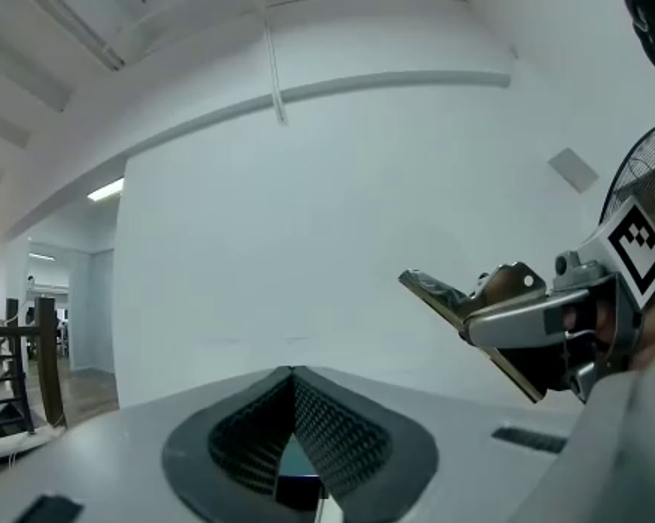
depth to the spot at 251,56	102 centimeters
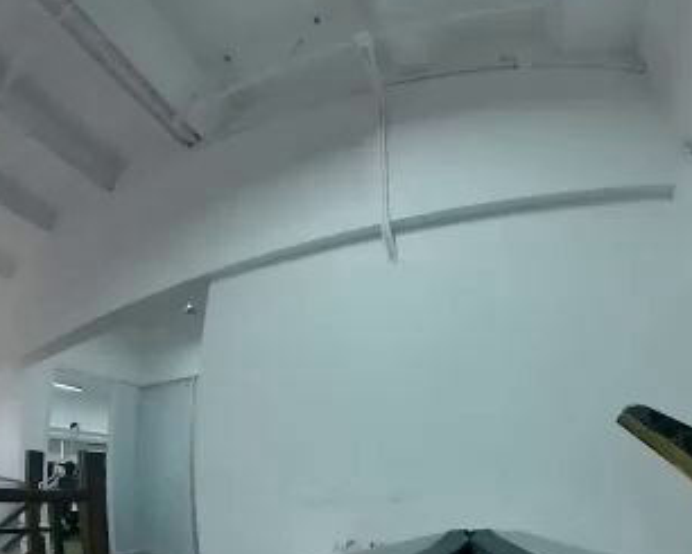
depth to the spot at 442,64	195 centimeters
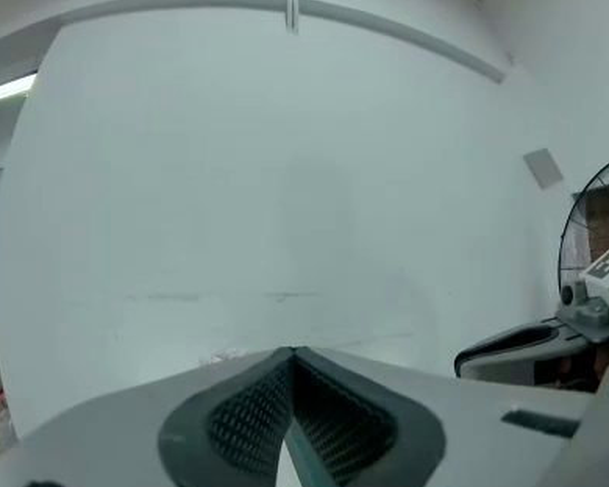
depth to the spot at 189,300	57 centimeters
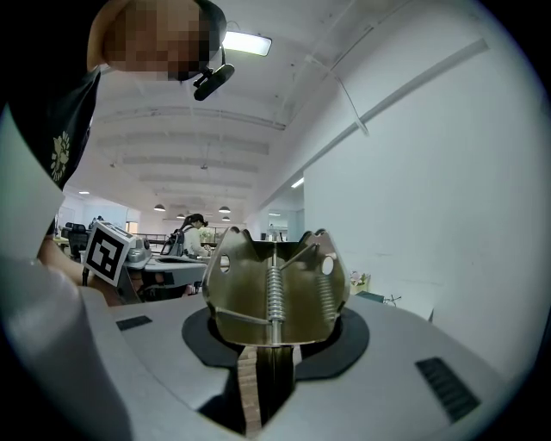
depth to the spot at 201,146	315 centimeters
